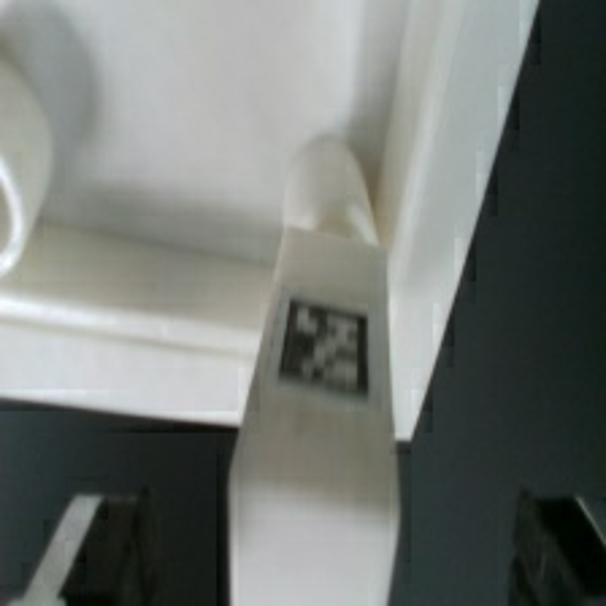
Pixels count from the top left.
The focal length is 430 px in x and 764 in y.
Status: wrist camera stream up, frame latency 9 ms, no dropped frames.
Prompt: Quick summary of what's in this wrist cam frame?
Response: A white post with a black-and-white square marker sits at the corner of a white rimmed panel on a dark surface, with dark gripper fingers at the lower edges.

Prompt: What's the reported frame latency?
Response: 9 ms

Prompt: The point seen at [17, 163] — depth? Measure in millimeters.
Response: 127 millimeters.

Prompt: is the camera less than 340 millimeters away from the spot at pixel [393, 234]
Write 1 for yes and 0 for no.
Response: 1

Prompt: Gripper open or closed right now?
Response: Open

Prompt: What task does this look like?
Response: Probably assembling white furniture parts

